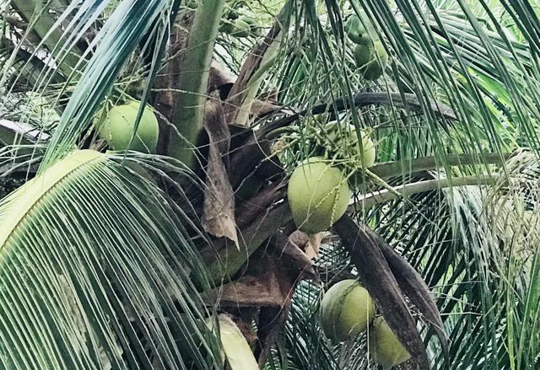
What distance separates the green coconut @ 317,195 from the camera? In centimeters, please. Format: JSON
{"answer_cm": 363.8}
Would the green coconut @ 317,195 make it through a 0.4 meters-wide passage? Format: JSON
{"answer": true}
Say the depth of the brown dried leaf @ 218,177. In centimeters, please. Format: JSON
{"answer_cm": 385.4}
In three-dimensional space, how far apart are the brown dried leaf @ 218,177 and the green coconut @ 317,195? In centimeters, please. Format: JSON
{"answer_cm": 37.5}
